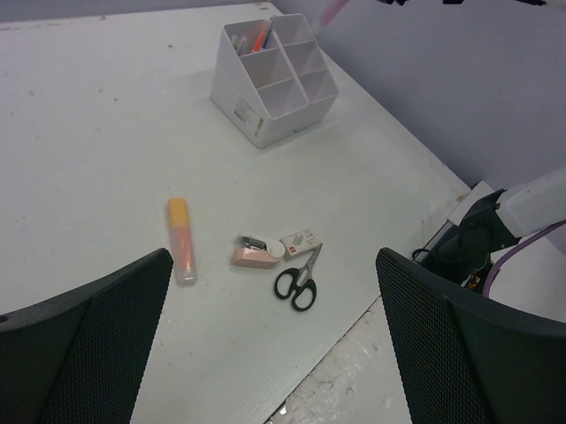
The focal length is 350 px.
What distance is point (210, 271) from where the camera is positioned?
437 millimetres

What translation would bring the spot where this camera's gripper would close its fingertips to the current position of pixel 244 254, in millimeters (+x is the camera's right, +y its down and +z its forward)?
(-48, 27, 293)

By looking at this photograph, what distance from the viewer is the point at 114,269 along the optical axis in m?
0.397

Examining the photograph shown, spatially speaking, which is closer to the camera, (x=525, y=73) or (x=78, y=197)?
(x=78, y=197)

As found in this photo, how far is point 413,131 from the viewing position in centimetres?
82.5

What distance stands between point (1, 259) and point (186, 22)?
578 mm

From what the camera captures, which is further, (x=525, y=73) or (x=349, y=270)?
(x=525, y=73)

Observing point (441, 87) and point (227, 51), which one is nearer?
point (227, 51)

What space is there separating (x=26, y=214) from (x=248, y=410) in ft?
1.103

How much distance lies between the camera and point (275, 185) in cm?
55.6

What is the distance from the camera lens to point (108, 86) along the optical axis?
21.44 inches

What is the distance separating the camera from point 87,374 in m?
0.088

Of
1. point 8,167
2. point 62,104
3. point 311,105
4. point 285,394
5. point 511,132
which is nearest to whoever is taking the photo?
point 285,394

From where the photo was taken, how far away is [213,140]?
1.839ft

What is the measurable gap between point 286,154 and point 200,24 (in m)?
0.374

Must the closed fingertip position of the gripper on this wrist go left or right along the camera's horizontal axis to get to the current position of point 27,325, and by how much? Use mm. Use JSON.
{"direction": "left", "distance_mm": 47}

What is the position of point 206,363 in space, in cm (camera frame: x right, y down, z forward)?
(-9.0, 16.4, 37.8)

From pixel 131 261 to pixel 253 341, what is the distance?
0.572ft

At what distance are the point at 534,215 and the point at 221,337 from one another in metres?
0.414

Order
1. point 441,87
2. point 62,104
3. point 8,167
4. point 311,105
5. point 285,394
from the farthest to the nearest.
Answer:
1. point 441,87
2. point 311,105
3. point 62,104
4. point 8,167
5. point 285,394

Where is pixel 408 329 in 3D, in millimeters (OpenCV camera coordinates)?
(40, 38, 114)

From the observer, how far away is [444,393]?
8.9 centimetres

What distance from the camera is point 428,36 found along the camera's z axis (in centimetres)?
71.7

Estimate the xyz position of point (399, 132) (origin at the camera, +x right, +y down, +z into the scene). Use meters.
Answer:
(0.249, -0.186, 0.773)

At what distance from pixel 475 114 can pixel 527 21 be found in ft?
0.582

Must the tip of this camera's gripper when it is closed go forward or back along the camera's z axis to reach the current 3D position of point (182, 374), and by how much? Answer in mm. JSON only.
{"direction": "forward", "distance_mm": 215}

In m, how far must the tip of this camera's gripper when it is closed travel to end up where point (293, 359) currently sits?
0.305
